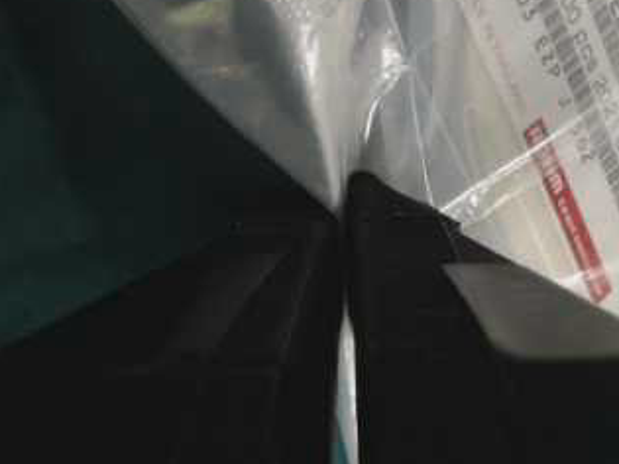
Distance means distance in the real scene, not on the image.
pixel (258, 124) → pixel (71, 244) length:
27 millimeters
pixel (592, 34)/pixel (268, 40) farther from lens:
pixel (592, 34)
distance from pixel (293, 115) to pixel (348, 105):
9 millimeters
